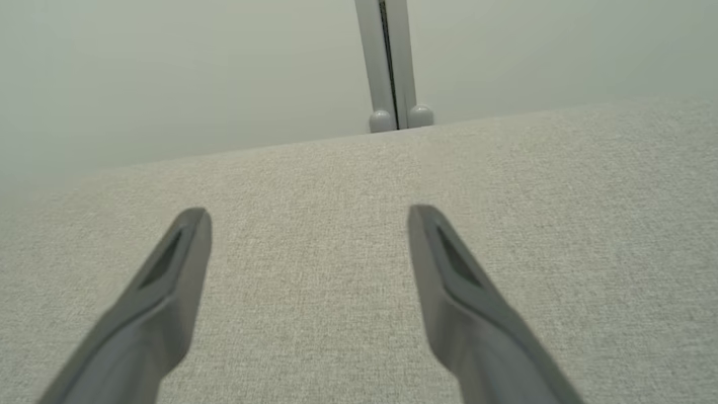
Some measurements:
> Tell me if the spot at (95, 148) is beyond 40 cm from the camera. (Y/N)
Y.
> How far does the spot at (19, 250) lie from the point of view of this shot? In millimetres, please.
409 mm.
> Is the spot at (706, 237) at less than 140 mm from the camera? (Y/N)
N.
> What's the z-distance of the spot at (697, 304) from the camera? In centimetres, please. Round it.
27 cm.
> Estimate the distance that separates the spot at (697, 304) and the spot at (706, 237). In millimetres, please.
57 mm.
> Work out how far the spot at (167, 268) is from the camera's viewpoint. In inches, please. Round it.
4 in.
